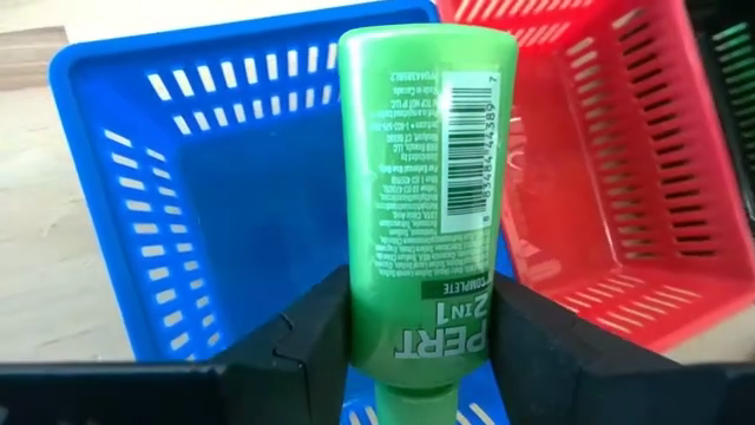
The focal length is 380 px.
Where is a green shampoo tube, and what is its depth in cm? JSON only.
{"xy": [426, 177], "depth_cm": 7.3}
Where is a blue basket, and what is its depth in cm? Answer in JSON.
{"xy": [177, 202], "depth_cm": 17.0}
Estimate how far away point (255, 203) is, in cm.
18.8
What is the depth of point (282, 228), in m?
0.192
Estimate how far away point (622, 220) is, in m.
0.238
